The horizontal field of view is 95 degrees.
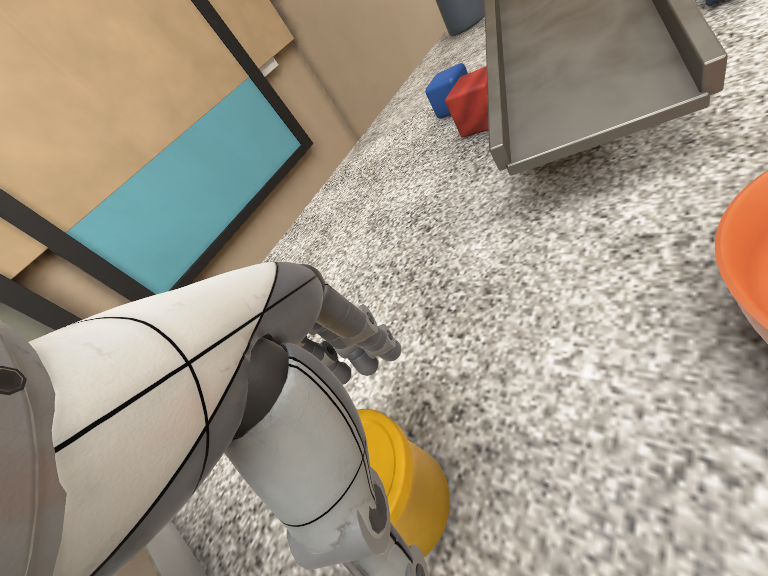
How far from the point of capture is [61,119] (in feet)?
2.837

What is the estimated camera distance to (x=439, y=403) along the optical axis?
0.250 m

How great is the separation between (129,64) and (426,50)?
87.9cm

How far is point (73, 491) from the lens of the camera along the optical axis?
46 millimetres

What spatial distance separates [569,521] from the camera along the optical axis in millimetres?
171

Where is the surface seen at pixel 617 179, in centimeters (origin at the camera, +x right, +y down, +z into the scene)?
(19.6, -9.1, 29.5)

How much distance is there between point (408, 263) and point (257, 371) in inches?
12.02

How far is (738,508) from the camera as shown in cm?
14.5

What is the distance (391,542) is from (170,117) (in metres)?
1.264

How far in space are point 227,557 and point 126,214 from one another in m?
1.004

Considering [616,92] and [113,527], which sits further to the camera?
[616,92]

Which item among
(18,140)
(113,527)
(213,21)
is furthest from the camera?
(213,21)

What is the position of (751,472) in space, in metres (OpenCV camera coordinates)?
(0.157, 0.079, 0.150)

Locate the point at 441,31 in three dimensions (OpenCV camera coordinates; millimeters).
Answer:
(180, -803, 1101)

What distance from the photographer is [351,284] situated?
410 millimetres

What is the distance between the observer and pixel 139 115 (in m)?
0.981

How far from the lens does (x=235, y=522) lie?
0.279 meters

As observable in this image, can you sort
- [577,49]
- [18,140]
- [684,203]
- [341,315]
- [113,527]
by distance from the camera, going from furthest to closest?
1. [18,140]
2. [577,49]
3. [684,203]
4. [341,315]
5. [113,527]

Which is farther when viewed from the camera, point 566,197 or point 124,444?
point 566,197

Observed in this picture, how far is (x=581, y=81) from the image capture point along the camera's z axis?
0.954 ft

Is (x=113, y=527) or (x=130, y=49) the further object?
(x=130, y=49)

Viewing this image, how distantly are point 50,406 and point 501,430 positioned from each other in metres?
0.217

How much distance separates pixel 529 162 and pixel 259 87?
1.243 meters
